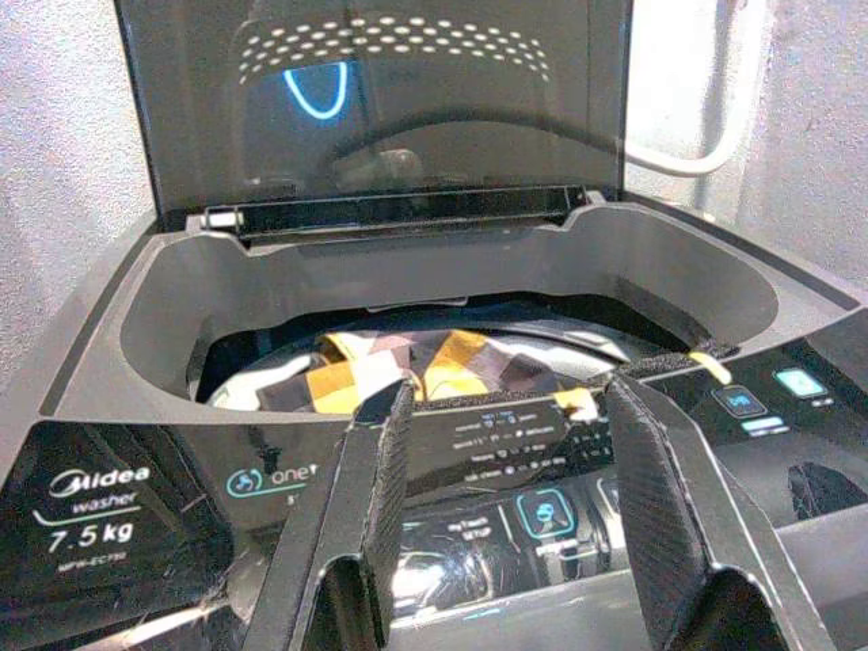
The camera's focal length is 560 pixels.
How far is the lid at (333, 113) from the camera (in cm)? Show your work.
Actual size ≈ 41.5 cm
Endpoints: (140, 113), (624, 113)
Size in the image = 624 - 140 = 484 px
Distance = focal length · actual size / size in the image = 560 · 41.5 / 484 = 48.0 cm
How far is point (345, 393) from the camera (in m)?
0.405
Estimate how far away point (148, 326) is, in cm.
32.6
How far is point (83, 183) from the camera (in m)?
0.564
